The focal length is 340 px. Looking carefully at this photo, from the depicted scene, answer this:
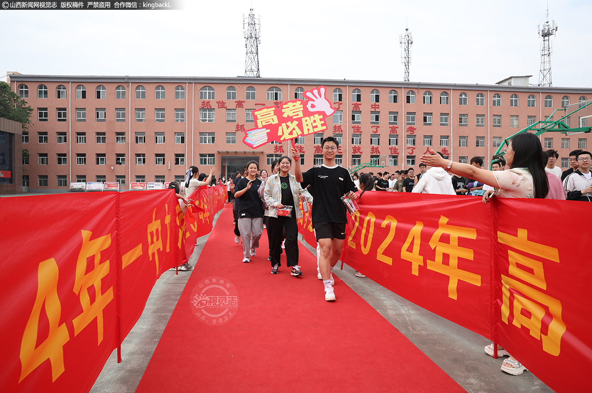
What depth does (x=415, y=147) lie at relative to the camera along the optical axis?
38250mm

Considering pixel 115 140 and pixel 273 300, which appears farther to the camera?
pixel 115 140

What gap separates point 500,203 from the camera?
2.61 metres

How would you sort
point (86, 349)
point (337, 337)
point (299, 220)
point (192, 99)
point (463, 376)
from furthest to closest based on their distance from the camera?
point (192, 99) > point (299, 220) > point (337, 337) > point (463, 376) > point (86, 349)

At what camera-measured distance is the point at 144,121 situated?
36.2m

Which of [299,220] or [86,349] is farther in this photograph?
[299,220]

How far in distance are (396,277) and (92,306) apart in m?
3.09

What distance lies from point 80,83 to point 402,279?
138 ft

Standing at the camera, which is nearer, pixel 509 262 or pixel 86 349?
pixel 86 349

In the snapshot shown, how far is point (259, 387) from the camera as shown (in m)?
2.35

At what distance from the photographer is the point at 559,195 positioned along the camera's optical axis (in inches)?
105

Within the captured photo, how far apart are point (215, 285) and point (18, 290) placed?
11.5 ft

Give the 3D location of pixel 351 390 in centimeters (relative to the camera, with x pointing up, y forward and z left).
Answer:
(-133, 234, -38)

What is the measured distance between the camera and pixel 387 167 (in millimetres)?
37562

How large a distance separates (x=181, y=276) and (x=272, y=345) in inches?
111

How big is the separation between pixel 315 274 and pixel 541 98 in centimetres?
4530

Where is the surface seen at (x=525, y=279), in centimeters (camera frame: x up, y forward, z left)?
(-58, 237, -159)

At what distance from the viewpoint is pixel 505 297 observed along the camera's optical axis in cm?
256

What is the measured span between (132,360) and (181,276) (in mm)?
2639

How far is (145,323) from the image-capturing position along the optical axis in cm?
350

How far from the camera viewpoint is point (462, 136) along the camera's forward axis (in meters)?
38.9

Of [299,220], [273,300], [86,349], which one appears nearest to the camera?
[86,349]

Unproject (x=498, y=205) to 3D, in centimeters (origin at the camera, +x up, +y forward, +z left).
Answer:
(-7, 264, -156)
